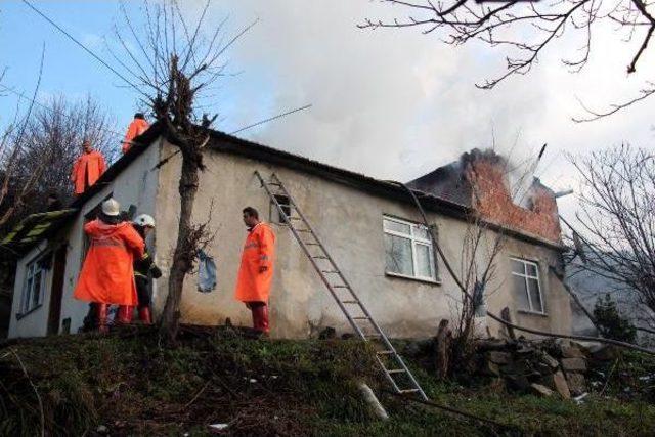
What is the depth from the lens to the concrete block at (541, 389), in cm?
898.4
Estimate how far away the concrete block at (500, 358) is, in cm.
955.5
